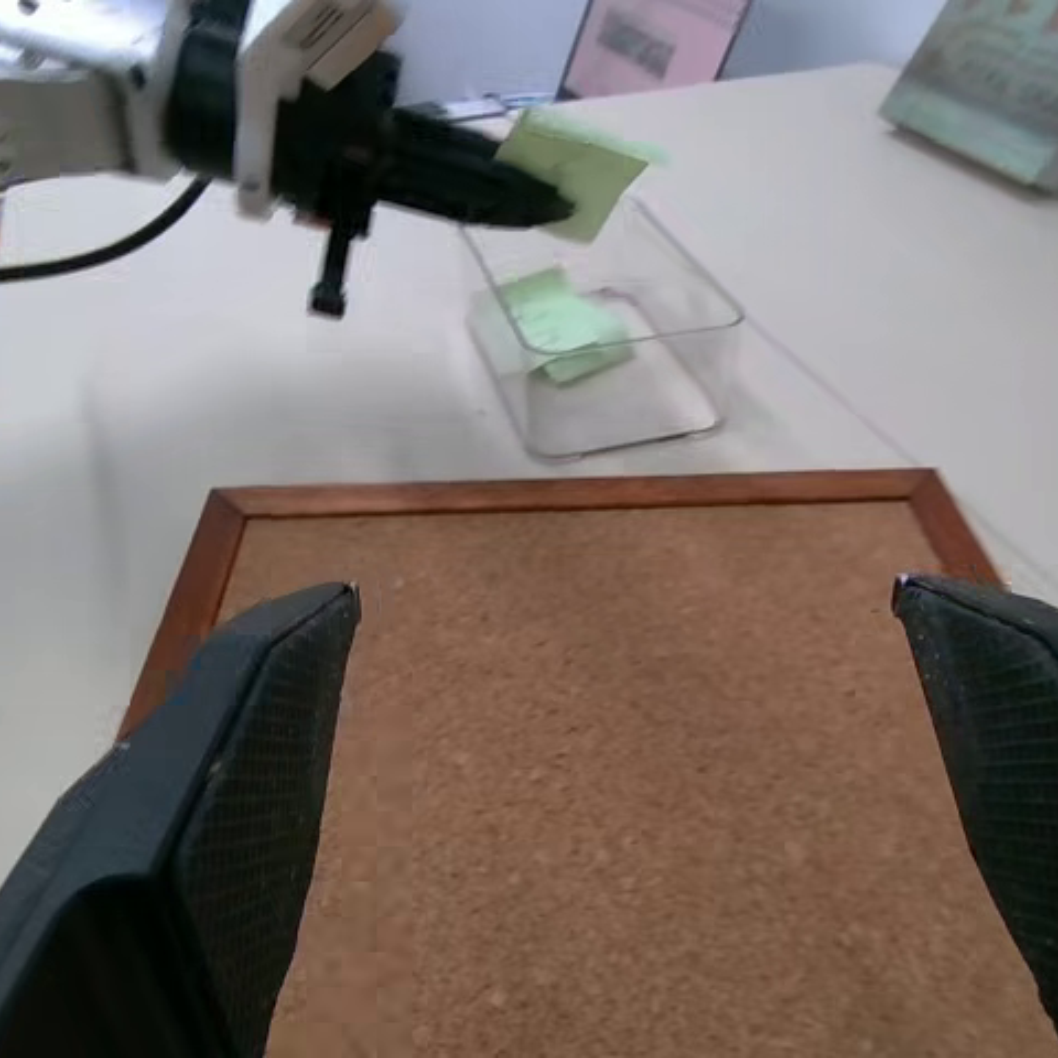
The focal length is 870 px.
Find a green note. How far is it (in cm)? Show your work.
Location: (580, 159)
Opposite edges: (518, 119), (617, 203)
Apparent span = √((617 − 518)² + (203 − 119)²) = 130 px
True span ≈ 4.8 cm
Depth = focal length × true span ÷ apparent span = 870 × 4.8 ÷ 130 = 32.1 cm
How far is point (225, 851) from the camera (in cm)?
6.4
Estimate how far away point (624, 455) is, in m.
0.374
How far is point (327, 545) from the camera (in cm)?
31.7
